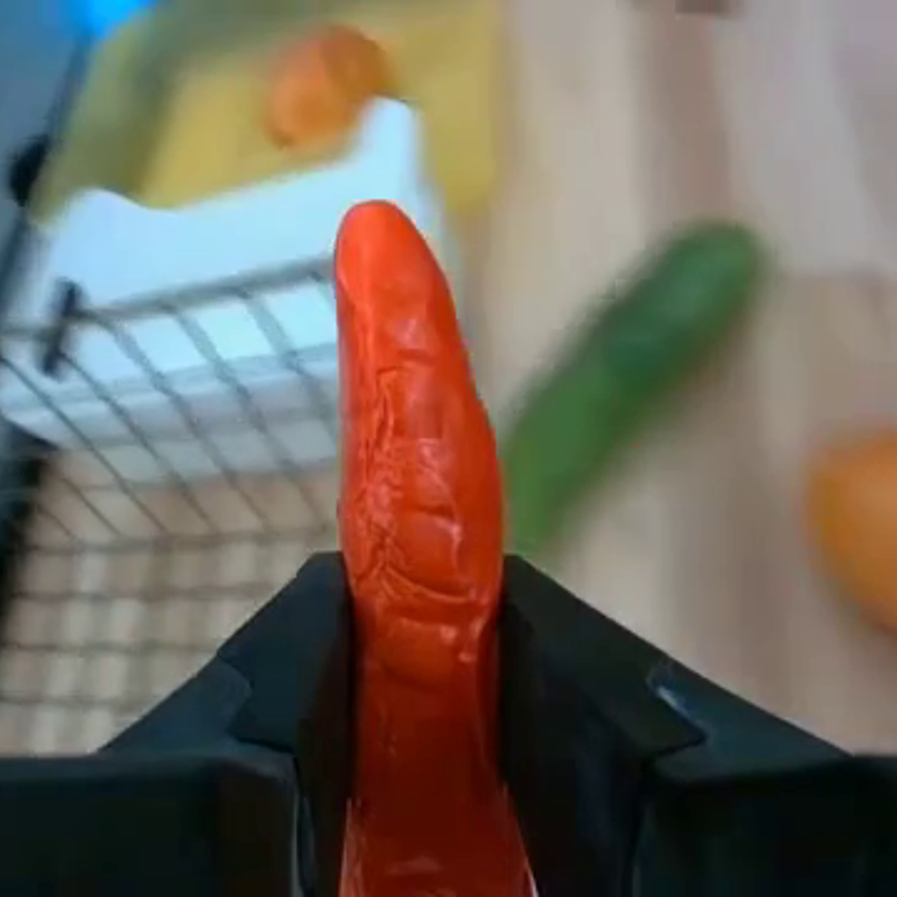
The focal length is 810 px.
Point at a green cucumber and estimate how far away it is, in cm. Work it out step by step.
Position in the image: (654, 327)
Edges: (574, 342), (654, 409)
Size in the image = √((654 - 574)² + (409 - 342)²) = 104 px
Real size ≈ 3.8 cm
Depth = focal length · real size / size in the image = 810 · 3.8 / 104 = 29.6 cm
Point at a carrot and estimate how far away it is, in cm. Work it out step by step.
Position in the image: (432, 833)
Edges: (342, 551), (498, 548)
Size in the image = √((498 - 342)² + (551 - 548)²) = 156 px
Real size ≈ 1.8 cm
Depth = focal length · real size / size in the image = 810 · 1.8 / 156 = 9.3 cm
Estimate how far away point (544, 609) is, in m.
0.09
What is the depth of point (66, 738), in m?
0.36
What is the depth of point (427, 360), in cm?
9.7
